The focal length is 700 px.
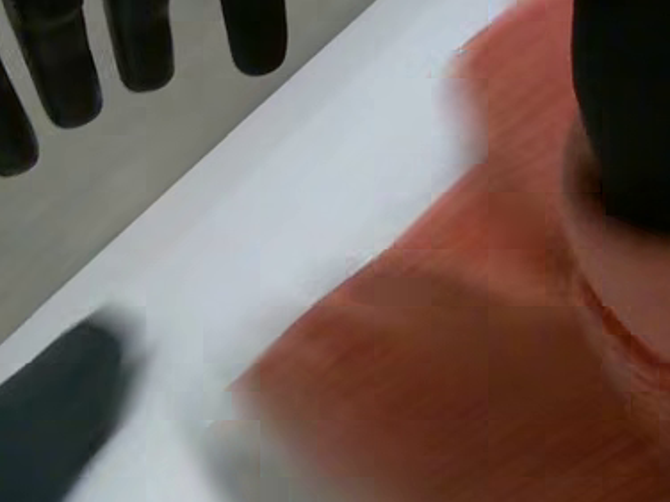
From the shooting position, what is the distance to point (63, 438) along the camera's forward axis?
25.4cm

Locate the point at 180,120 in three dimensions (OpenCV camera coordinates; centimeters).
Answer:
(-13.4, -11.4, 60.2)

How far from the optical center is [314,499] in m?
0.176

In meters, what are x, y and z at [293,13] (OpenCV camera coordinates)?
(-0.039, -0.212, 0.634)

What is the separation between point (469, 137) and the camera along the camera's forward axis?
0.927ft

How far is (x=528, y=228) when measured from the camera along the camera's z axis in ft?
0.690

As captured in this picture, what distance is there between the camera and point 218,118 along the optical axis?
616mm

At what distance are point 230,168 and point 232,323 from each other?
24.2 centimetres

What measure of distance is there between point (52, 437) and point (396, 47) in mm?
329

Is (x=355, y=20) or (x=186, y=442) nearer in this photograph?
(x=186, y=442)

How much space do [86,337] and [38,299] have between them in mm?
319

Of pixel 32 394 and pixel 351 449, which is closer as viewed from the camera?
pixel 351 449

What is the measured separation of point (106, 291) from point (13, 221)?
152mm

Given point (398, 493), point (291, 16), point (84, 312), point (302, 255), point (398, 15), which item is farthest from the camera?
point (291, 16)

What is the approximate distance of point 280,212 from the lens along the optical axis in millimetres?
353

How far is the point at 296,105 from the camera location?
1.723ft

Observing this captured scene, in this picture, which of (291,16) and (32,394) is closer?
(32,394)

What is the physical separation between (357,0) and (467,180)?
0.456 metres

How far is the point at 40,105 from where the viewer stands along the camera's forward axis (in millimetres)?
546

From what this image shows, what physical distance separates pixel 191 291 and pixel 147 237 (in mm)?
174

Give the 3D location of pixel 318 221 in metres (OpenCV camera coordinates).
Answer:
(-0.008, -0.013, 0.313)

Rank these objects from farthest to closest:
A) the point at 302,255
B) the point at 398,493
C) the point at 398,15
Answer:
the point at 398,15
the point at 302,255
the point at 398,493

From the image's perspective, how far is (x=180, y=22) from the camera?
591 mm
